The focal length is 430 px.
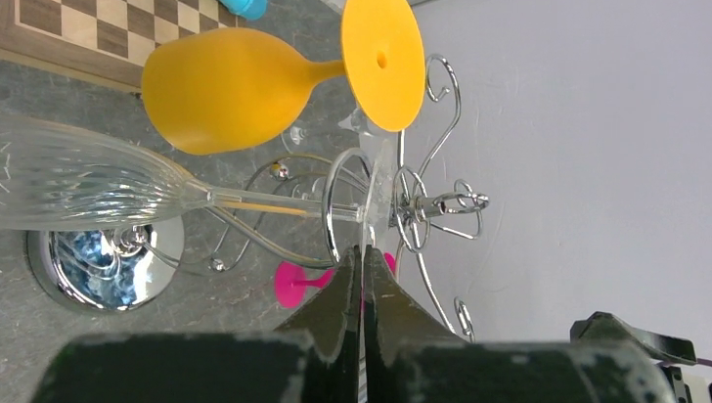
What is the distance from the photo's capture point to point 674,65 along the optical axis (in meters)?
0.680

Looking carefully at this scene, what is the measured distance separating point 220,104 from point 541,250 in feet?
2.301

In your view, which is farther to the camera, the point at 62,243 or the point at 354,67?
the point at 62,243

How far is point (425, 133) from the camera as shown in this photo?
884mm

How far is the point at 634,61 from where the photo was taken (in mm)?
707

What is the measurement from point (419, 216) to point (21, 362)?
347mm

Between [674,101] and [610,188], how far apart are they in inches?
6.73

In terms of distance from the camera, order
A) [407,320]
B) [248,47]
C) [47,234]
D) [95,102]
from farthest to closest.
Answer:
[95,102]
[47,234]
[248,47]
[407,320]

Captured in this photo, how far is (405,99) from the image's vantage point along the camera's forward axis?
0.757 feet

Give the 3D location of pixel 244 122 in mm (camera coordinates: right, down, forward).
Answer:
(-68, -48, 260)

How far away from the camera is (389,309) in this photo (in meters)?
0.089

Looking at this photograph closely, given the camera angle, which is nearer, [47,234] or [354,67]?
[354,67]

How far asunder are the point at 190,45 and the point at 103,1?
0.228m

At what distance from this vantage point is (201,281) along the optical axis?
51.6 cm

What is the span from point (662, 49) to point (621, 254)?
0.354 metres

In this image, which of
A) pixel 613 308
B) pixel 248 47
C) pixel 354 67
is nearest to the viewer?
pixel 354 67

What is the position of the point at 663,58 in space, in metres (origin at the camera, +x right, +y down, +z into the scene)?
(0.514, -0.240, 0.687)

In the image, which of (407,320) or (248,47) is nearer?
(407,320)

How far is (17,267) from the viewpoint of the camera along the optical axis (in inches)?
14.02

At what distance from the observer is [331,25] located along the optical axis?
0.847 meters

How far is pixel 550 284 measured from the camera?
2.565ft

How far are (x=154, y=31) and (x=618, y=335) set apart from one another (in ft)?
1.766

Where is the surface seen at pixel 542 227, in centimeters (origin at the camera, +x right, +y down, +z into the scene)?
(35.0, 4.9, 78.5)
